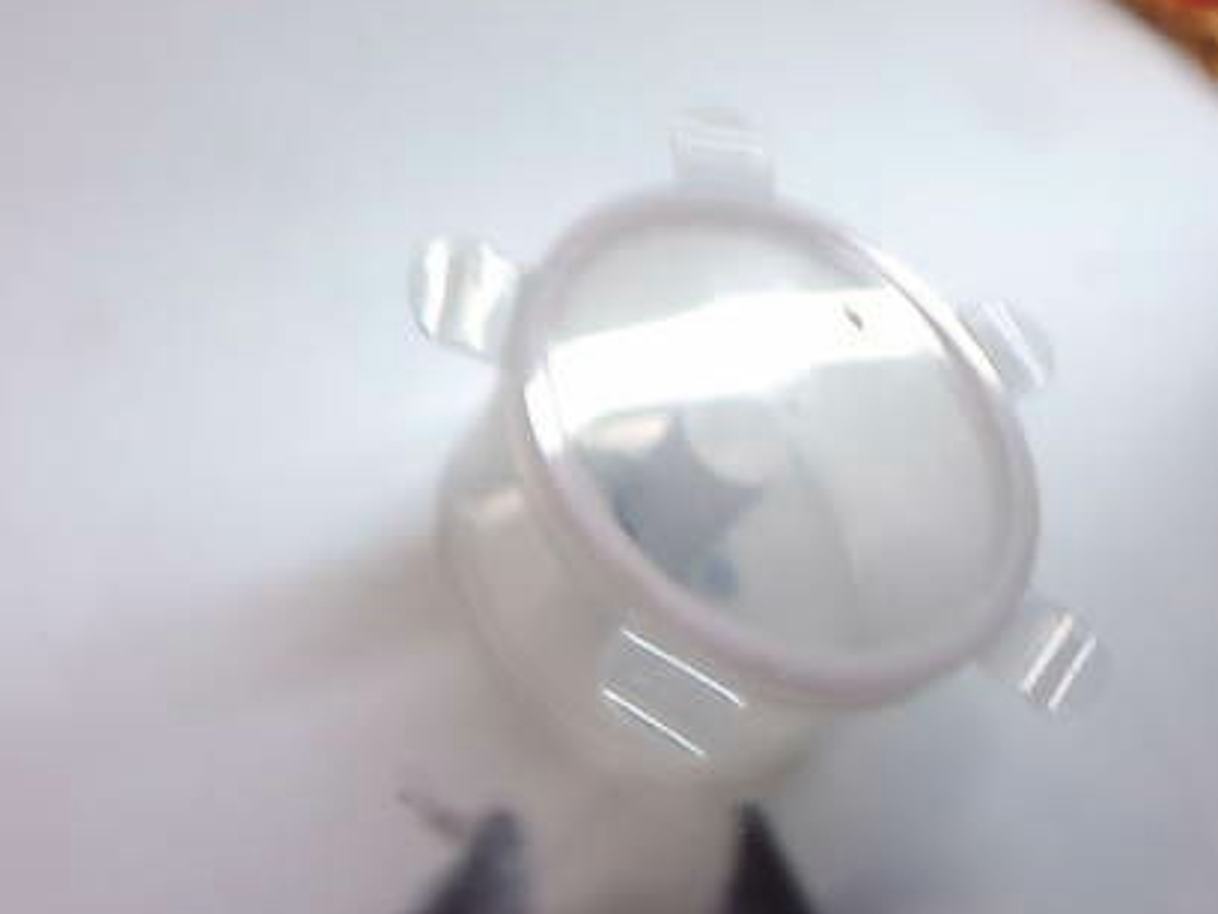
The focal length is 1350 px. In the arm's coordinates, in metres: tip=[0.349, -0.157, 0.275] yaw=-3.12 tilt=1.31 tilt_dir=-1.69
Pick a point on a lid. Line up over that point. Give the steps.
Lid: pixel (769, 457)
Where the gripper would land: below the image
Error right in the image: about 0.104 m
Error up in the image: about 0.202 m
Image right, in the arm's axes = (cos(yaw), sin(yaw)) = (cos(-3.12), sin(-3.12)) = (-1.000, -0.022)
Image up, in the arm's axes = (-sin(yaw), cos(yaw)) = (0.022, -1.000)
Move = error right * image right + error up * image up = 0.104 * (-1.000, -0.022) + 0.202 * (0.022, -1.000) = (-0.100, -0.204) m
Goal = tip + move = (0.349, -0.157) + (-0.100, -0.204) = (0.249, -0.361) m
Length of the move = sqrt((-0.100)^2 + (-0.204)^2) = 0.227 m
Lined up to begin with (within 0.02 m)? 0.227 >= 0.02, so no
